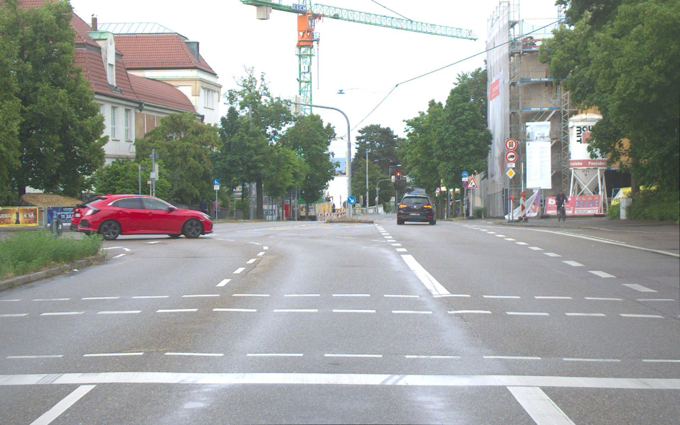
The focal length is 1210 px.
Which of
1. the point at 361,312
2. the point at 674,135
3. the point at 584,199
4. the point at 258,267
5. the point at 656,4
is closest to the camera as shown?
the point at 361,312

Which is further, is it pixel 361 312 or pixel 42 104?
pixel 42 104

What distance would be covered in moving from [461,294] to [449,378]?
7.55 meters

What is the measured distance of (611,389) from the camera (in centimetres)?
925

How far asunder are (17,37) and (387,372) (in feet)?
196

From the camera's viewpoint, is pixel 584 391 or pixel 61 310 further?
pixel 61 310

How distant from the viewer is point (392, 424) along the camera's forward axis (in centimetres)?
773

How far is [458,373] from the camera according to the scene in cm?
984

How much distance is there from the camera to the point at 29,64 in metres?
60.1

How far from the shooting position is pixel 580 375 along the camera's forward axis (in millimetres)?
9969

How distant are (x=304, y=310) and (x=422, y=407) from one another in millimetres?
6681

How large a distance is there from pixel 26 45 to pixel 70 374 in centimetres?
5245

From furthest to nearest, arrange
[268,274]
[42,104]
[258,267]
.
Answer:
[42,104] > [258,267] > [268,274]

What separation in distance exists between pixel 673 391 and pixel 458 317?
5.13m

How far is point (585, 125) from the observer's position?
7763 cm

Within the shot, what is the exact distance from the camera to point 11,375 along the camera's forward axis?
31.9 ft

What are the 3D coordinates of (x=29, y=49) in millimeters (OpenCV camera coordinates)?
(-15189, -7798, 59800)

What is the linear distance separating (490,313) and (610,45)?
38887 mm

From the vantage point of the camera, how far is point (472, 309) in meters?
15.0

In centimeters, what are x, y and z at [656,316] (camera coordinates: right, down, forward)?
(384, 129, 1463)

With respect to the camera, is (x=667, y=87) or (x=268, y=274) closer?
(x=268, y=274)

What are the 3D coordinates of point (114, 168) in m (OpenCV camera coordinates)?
(-14.05, -2.50, 76.38)

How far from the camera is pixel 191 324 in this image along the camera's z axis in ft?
42.6
